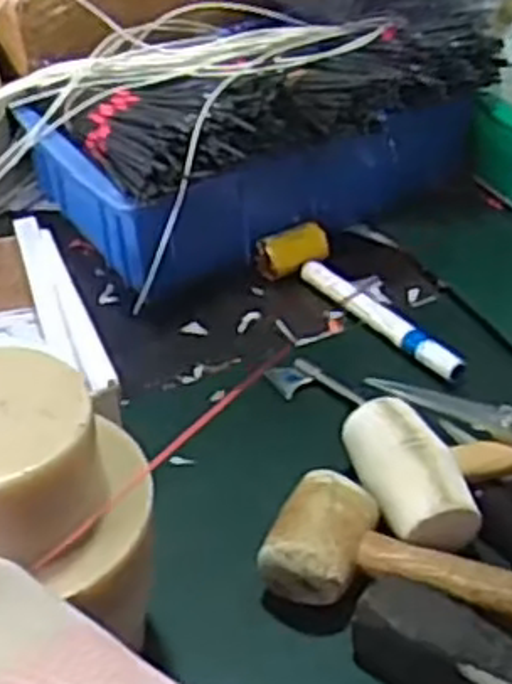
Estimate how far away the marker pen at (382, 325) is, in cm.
63.8
